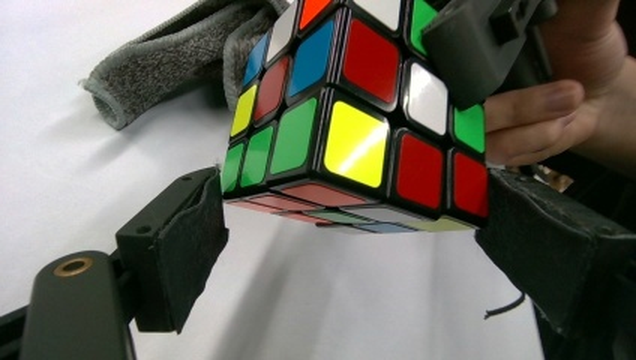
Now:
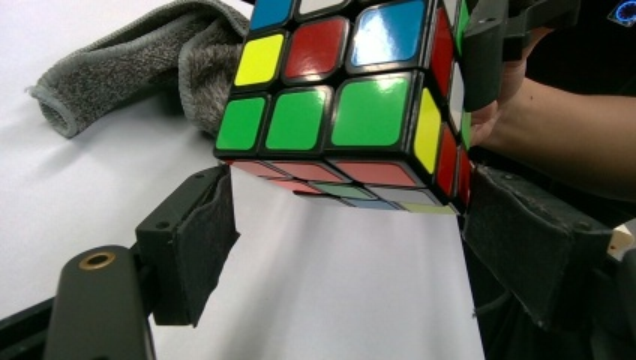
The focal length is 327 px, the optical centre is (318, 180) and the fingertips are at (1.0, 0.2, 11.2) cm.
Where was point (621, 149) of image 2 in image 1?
out of view
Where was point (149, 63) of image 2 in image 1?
[194, 55]
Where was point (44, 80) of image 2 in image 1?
[96, 72]
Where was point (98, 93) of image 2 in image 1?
[145, 86]
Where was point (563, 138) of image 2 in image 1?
out of view
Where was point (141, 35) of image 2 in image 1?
[187, 26]
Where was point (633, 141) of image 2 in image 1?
out of view
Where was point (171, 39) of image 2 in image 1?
[217, 30]
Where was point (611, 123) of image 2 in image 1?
out of view
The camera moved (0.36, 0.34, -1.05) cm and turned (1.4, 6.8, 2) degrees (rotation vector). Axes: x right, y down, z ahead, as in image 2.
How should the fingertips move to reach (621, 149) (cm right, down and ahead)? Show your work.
Same point in image 1: out of view, so can't triangulate
Depth ≈ 24.4 cm
Right of the camera ≈ 22.9 cm
Down from the camera ≈ -2.3 cm
From the fingertips = (right, down, depth) - fingertips = (22.9, -2.3, 24.4) - (1.0, 0.2, 11.2) = (21.9, -2.5, 13.2) cm
Between the fingers? no
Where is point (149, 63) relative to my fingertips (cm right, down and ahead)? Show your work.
Same point in image 1: (194, 55)
Lens distortion: small
Without the rotation = (194, 55) rotated by (-1.4, -6.8, -2) degrees = (144, 63)
Parallax in x = 144 - 149 = -5 px, too small to triangulate
Depth ≈ 18.4 cm
Right of the camera = (x - centre x) × depth / focal length = (149 - 318) × 18.4 / 327 = -9.5 cm
Down from the camera = (y - centre y) × depth / focal length = (63 - 180) × 18.4 / 327 = -6.6 cm
From the fingertips = (right, down, depth) - fingertips = (-9.5, -6.6, 18.4) - (1.0, 0.2, 11.2) = (-10.5, -6.8, 7.2) cm
Between the fingers? no
